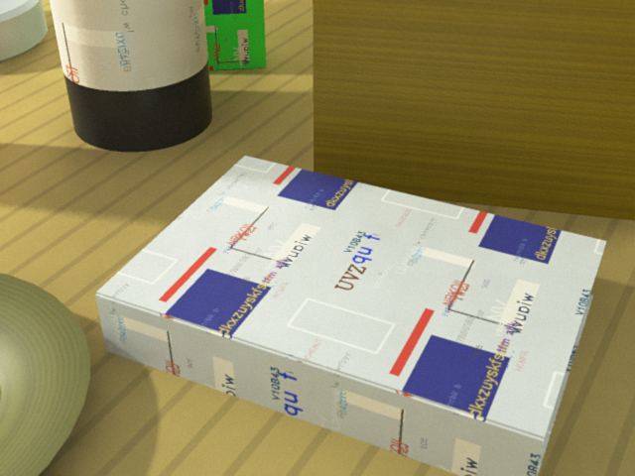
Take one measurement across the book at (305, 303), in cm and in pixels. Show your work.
True size ≈ 18.4 cm
Edges: (130, 261), (571, 367)
Apparent size = √((571 - 130)² + (367 - 261)²) = 454 px
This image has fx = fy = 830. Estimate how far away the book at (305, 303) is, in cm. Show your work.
Distance from the camera = focal length · true size / apparent size = 830 · 18.4 / 454 = 33.6 cm
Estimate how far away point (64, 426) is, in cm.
30.3
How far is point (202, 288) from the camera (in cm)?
34.3
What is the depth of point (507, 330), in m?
0.321
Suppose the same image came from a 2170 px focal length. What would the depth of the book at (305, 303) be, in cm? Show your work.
Distance from the camera = focal length · true size / apparent size = 2170 · 18.4 / 454 = 87.9 cm
